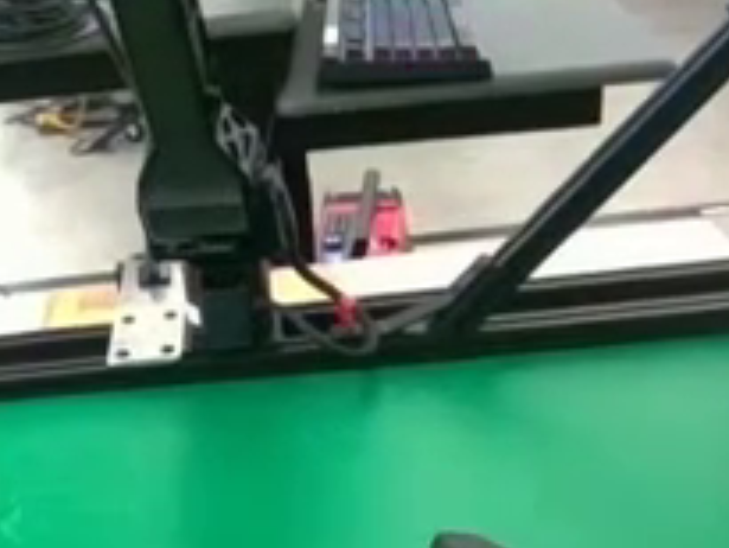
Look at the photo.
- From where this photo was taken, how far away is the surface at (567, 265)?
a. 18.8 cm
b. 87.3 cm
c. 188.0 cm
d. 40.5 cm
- b. 87.3 cm
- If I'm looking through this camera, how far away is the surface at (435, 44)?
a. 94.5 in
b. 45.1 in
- b. 45.1 in
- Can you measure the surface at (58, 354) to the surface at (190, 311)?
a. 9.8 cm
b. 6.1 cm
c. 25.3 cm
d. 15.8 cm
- a. 9.8 cm
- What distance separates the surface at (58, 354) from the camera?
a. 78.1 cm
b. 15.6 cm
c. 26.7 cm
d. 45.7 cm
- a. 78.1 cm
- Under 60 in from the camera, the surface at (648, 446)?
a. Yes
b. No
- a. Yes
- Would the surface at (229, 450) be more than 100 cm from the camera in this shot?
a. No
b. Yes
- a. No
